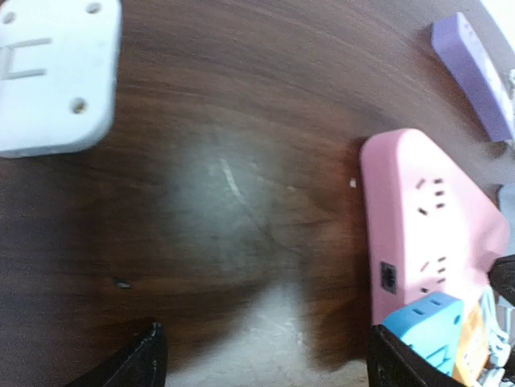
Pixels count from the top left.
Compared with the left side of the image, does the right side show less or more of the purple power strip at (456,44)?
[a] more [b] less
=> [a] more
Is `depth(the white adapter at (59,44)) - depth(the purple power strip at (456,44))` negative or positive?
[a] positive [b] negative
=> [b] negative
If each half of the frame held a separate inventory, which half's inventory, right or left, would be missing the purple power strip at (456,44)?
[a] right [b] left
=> [b] left
